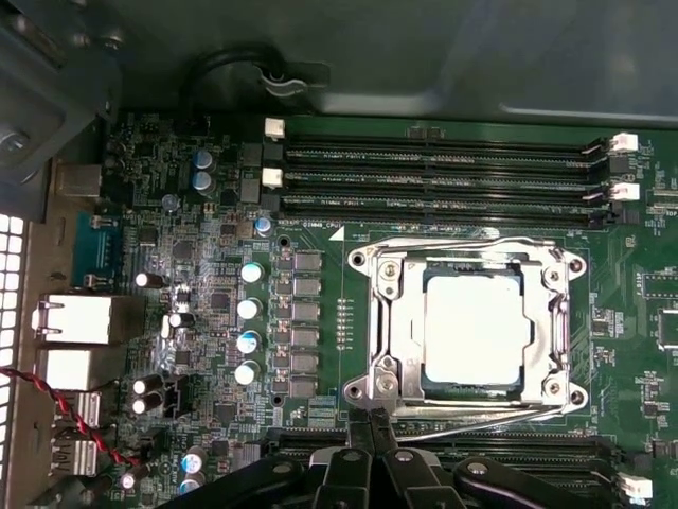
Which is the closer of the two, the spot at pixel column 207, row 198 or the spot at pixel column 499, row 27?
spot at pixel column 499, row 27

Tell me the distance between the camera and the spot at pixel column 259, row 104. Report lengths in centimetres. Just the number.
17.9

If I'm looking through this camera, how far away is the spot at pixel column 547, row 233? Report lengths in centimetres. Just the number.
18.2

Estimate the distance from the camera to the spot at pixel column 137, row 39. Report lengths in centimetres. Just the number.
13.5

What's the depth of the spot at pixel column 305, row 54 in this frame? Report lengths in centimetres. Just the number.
14.6

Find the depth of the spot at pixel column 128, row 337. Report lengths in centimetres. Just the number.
16.6

